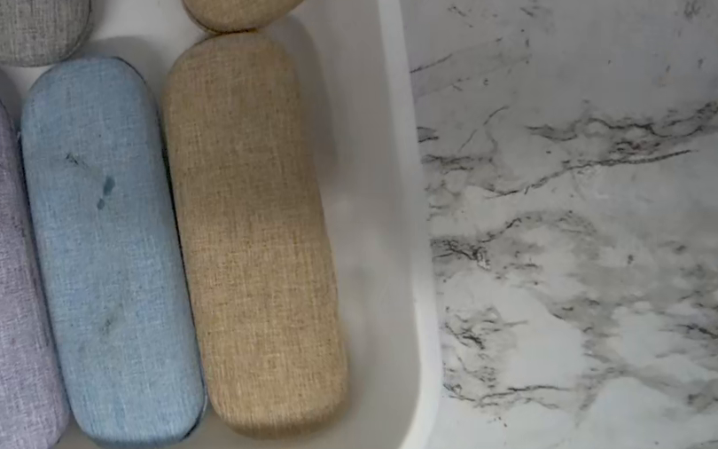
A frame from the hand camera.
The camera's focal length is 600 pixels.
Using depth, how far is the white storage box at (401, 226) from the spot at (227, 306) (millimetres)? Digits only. 76
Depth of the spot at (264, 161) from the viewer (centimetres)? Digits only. 25
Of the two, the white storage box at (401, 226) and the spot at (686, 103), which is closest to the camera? white storage box at (401, 226)
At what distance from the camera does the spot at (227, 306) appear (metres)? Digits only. 0.24
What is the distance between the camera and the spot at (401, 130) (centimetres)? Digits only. 22
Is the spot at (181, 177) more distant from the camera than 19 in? no
